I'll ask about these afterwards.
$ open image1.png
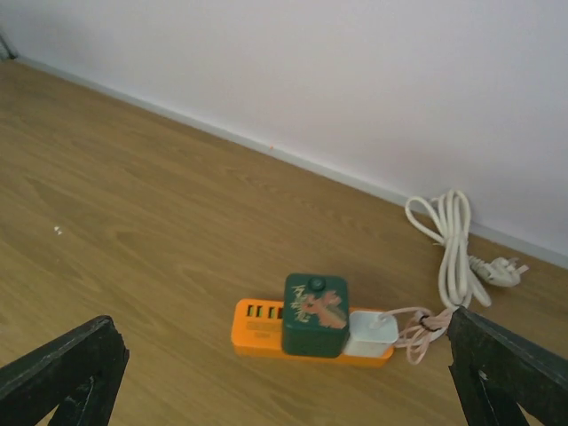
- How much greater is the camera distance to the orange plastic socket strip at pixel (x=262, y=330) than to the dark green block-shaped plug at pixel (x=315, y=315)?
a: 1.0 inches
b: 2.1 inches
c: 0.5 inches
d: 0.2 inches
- b: 2.1 inches
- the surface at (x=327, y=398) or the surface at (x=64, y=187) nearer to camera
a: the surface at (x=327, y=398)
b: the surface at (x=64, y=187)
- a: the surface at (x=327, y=398)
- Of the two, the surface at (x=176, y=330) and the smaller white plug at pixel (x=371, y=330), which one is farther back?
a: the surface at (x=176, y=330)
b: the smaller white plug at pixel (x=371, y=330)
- a: the surface at (x=176, y=330)
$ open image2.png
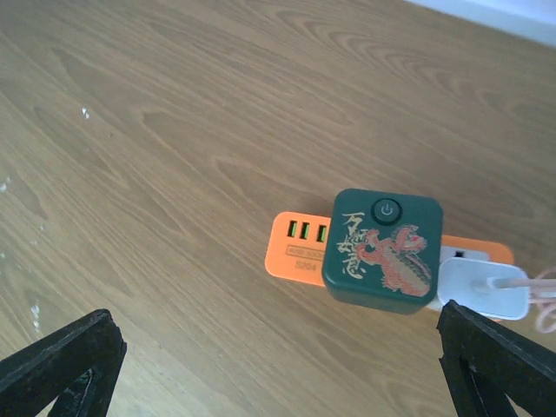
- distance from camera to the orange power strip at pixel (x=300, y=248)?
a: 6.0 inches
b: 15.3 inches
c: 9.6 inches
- c: 9.6 inches
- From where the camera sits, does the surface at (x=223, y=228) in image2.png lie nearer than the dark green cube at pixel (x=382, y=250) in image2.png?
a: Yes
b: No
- b: No
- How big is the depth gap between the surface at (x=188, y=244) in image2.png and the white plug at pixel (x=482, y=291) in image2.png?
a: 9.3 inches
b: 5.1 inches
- b: 5.1 inches
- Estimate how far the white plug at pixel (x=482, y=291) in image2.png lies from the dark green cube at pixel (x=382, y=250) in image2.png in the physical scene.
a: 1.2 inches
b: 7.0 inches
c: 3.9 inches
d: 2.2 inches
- d: 2.2 inches
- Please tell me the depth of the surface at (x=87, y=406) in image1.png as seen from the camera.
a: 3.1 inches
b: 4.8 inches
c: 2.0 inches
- a: 3.1 inches
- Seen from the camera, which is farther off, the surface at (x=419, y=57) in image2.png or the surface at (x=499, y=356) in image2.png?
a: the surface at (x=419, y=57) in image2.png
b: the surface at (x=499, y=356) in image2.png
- a: the surface at (x=419, y=57) in image2.png
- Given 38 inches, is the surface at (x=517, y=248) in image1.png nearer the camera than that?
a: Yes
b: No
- a: Yes
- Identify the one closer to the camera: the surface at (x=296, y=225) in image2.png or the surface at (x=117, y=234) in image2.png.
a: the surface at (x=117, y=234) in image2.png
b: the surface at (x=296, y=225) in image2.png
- b: the surface at (x=296, y=225) in image2.png
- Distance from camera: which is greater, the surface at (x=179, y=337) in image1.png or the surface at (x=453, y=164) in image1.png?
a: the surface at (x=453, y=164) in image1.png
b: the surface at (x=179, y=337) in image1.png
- a: the surface at (x=453, y=164) in image1.png
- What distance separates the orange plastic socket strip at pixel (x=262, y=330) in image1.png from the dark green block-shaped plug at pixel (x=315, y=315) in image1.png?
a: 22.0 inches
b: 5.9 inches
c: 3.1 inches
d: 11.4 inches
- c: 3.1 inches
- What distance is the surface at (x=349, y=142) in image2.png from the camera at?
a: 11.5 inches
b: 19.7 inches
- a: 11.5 inches
